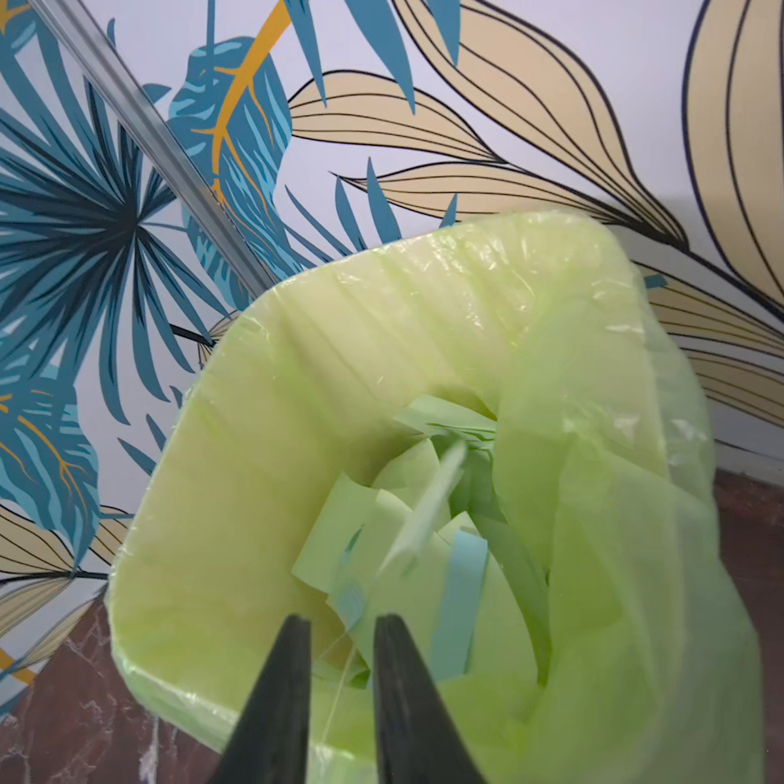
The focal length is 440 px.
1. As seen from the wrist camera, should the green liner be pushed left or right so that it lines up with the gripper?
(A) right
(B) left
(B)
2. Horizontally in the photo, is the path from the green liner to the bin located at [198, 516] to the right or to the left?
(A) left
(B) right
(A)
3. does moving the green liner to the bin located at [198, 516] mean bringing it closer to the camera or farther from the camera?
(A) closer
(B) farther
(B)
